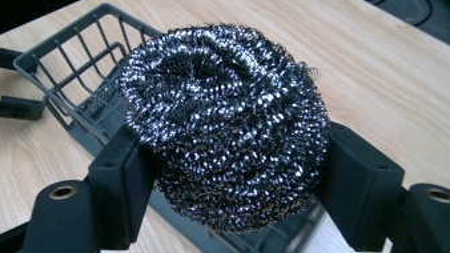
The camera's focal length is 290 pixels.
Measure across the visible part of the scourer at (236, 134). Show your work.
Physical span ≈ 6.3 cm
Endpoints: (186, 29), (277, 220)
Apparent span = √((277 - 186)² + (220 - 29)²) = 212 px
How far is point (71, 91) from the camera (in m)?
0.33
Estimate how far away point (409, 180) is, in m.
0.25
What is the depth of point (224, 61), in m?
0.09
